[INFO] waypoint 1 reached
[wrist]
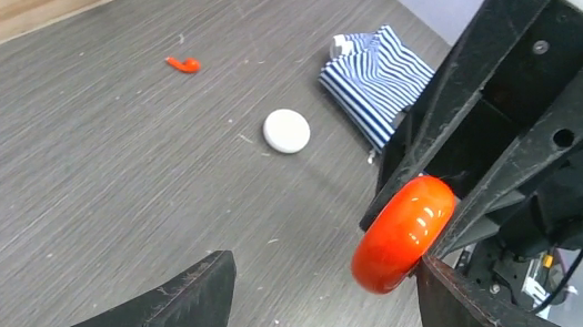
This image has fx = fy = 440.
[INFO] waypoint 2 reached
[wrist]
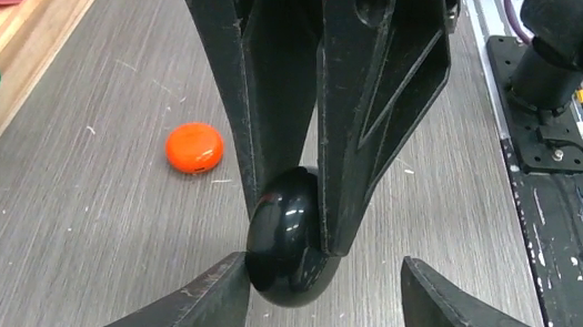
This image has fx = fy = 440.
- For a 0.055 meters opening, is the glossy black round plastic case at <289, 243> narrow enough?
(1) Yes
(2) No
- 1
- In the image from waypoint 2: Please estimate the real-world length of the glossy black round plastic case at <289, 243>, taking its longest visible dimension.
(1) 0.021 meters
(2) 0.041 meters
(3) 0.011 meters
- 2
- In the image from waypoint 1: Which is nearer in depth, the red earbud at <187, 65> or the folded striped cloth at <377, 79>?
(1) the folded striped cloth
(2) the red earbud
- 2
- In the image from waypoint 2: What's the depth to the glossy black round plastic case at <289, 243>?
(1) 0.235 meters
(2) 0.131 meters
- 2
